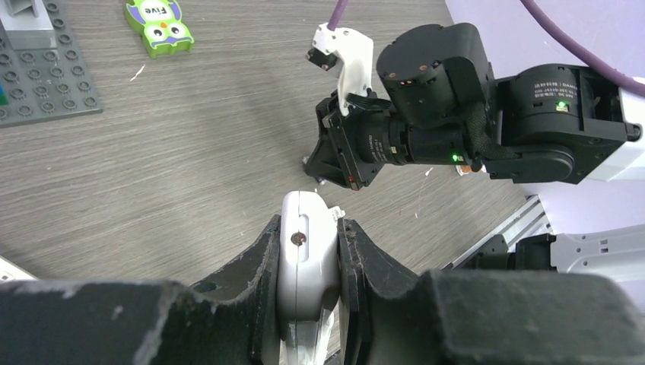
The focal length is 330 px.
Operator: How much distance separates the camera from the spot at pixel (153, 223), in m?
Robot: 0.320 m
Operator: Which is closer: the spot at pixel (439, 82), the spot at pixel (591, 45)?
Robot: the spot at pixel (439, 82)
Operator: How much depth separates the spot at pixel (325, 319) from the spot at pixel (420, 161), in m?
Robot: 0.190 m
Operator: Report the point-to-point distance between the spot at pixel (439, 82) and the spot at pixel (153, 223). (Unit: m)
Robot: 0.285 m
